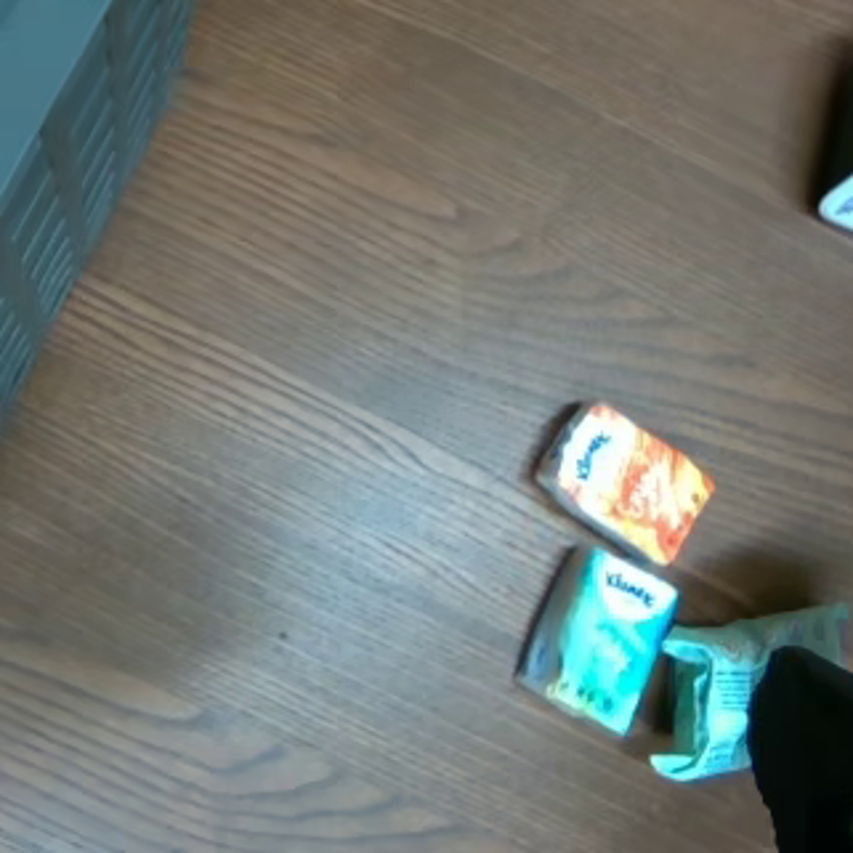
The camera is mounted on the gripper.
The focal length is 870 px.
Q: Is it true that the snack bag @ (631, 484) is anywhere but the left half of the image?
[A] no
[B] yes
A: B
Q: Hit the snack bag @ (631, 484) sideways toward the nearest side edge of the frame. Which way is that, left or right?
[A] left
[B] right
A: B
